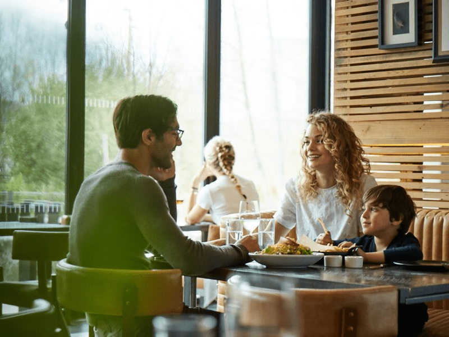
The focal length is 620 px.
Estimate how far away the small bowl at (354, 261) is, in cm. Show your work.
Opposite edges: (344, 261), (363, 261)
Physical span: about 7.0 cm
Span in the image = 363 - 344 = 19 px
Distance = focal length * physical span / span in the image = 620 * 7.0 / 19 = 228.4 cm
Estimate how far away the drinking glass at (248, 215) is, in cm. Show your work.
Opposite edges: (248, 200), (249, 234)
Physical span: about 13.3 cm
Span in the image = sqrt((249 - 248)^2 + (234 - 200)^2) = 34 px
Distance = focal length * physical span / span in the image = 620 * 13.3 / 34 = 242.5 cm
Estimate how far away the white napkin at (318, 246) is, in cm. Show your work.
Opposite edges: (299, 238), (336, 251)
Physical span: about 16.4 cm
Span in the image = sqrt((336 - 299)^2 + (251 - 238)^2) = 39 px
Distance = focal length * physical span / span in the image = 620 * 16.4 / 39 = 260.7 cm
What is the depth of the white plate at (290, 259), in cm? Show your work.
Opposite edges: (250, 257), (323, 256)
Physical span: about 27.1 cm
Span in the image = sqrt((323 - 250)^2 + (257 - 256)^2) = 73 px
Distance = focal length * physical span / span in the image = 620 * 27.1 / 73 = 230.2 cm
